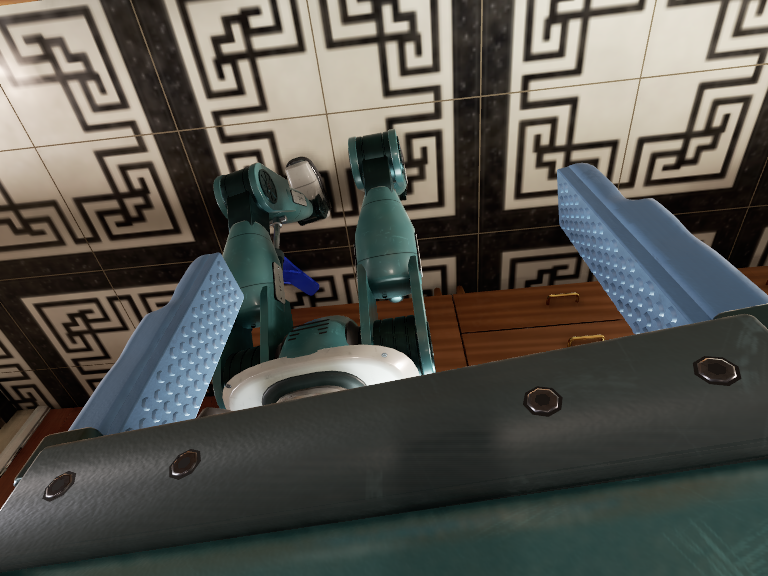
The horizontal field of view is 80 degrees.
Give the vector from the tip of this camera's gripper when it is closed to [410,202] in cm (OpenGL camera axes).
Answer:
(8.3, 25.4, -129.0)

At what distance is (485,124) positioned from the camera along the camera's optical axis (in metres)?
1.304

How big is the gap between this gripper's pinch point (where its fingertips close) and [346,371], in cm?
51.5

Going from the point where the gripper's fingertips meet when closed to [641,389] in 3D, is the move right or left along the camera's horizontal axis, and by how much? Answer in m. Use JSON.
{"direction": "right", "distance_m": 0.031}

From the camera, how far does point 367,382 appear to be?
0.656m

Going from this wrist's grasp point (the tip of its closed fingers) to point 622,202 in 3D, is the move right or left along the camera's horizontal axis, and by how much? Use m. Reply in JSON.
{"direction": "right", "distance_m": 0.058}

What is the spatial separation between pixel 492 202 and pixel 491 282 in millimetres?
311

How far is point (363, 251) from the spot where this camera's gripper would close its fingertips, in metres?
0.629

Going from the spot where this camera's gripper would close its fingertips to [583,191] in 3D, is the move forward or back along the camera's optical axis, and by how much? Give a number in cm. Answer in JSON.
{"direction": "back", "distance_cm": 2.9}

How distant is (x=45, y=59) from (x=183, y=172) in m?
0.419

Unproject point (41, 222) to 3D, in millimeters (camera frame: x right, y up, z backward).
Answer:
(-1104, 211, -1470)

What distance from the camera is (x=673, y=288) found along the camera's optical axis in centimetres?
8.6

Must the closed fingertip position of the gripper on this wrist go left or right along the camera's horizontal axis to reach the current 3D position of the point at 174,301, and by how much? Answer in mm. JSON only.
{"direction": "left", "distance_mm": 62}

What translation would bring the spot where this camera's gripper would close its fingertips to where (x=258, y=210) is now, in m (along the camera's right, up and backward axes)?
(-0.254, 0.139, -0.766)

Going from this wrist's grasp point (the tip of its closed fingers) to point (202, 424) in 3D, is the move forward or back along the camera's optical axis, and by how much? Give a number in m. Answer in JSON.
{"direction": "back", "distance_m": 0.081}

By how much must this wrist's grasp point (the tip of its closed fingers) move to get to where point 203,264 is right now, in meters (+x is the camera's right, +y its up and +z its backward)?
(-0.060, -0.009, 0.004)

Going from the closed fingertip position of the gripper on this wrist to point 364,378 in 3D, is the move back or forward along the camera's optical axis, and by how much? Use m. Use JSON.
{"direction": "forward", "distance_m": 0.500}

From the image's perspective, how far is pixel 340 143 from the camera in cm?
133.2

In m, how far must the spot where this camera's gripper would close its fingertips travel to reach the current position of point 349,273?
1.449

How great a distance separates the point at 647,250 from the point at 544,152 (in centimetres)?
138.2
